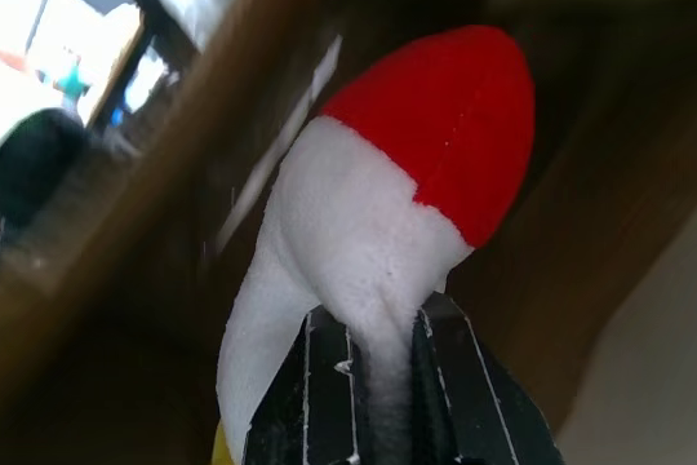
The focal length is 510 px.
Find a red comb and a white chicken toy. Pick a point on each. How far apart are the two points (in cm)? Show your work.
Red comb: at (452, 128), depth ≈ 7.9 cm
White chicken toy: at (342, 265), depth ≈ 7.7 cm
Offset across the image ≈ 2.7 cm
Depth offset = 7.9 - 7.7 = 0.2 cm
Distance = √(offset across the image² + depth offset²) = √(2.7² + 0.2²) = 2.7 cm
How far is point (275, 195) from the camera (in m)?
0.099
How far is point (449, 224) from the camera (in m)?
0.079
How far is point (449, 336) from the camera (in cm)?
7.3
